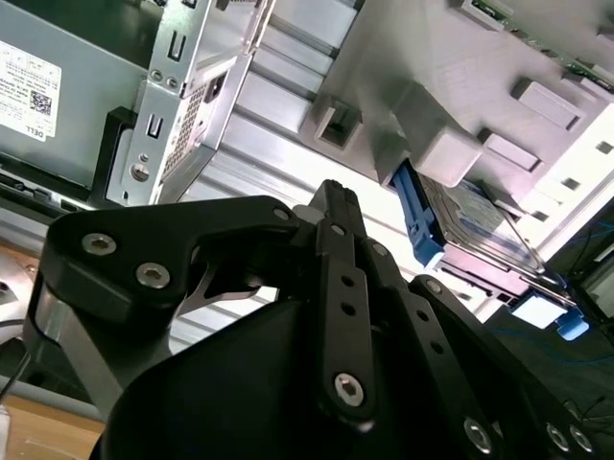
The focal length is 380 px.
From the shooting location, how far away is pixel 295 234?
0.118 m

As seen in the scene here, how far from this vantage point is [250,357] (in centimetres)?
7.1

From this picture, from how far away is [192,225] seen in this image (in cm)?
9.2

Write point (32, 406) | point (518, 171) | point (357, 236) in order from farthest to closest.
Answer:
point (32, 406), point (518, 171), point (357, 236)

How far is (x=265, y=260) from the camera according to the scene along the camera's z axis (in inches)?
4.43

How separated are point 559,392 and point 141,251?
2.207 m

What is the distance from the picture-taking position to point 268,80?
32.6cm

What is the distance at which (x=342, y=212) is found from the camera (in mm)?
140

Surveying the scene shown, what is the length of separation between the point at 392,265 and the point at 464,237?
0.128 meters

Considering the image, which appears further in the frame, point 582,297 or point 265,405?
point 582,297

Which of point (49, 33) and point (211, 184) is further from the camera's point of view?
point (211, 184)

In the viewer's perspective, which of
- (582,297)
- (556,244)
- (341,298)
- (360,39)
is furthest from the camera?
(582,297)

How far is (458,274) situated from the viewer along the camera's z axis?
9.01 inches

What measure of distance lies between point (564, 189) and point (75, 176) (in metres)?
0.404

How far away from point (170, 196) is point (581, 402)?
2222mm

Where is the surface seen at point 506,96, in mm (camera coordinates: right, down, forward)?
(166, -109, 312)

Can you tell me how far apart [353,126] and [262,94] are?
0.088m

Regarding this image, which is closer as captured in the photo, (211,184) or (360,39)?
(360,39)

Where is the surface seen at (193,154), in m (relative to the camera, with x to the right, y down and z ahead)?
(-0.096, -0.062, 0.322)

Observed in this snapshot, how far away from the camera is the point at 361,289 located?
0.094 metres

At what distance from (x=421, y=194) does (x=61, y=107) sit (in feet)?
0.731

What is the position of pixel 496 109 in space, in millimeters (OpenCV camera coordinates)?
(161, -100, 318)

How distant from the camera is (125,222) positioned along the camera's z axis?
0.083m
